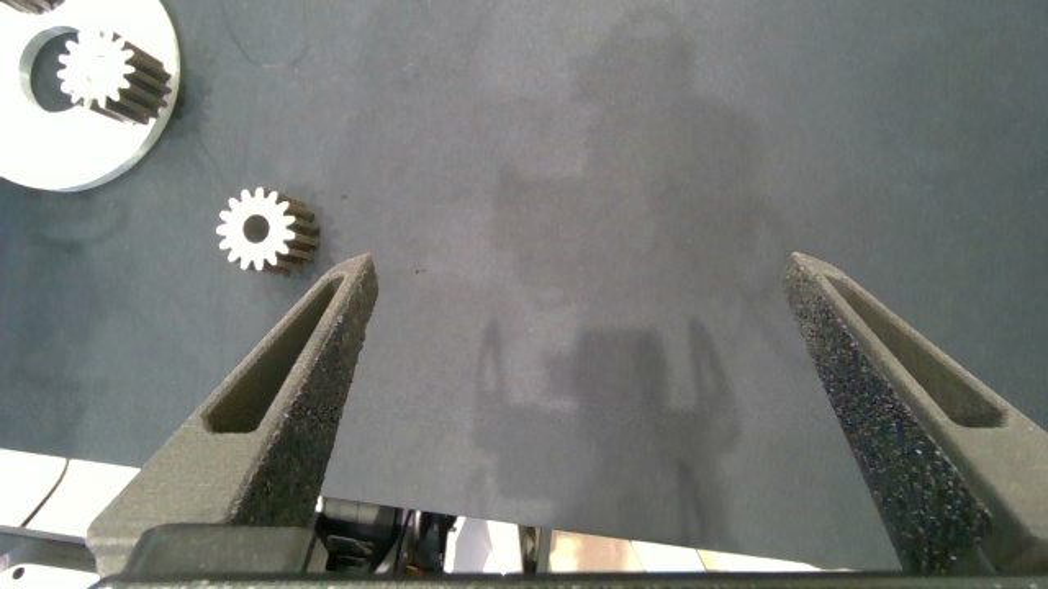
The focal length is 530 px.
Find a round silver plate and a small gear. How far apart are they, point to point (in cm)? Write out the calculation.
Round silver plate: at (67, 149), depth: about 29.9 cm
Small gear: at (271, 229), depth: about 26.2 cm
Offset in the image plane: about 14.3 cm
Depth offset = 29.9 - 26.2 = 3.7 cm
Straight-line distance = sqrt(offset in the image plane^2 + depth offset^2) = sqrt(14.3^2 + 3.7^2) = 14.8 cm
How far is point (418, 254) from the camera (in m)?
0.28
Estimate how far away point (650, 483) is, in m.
0.26
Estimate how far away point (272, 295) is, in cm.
28.8
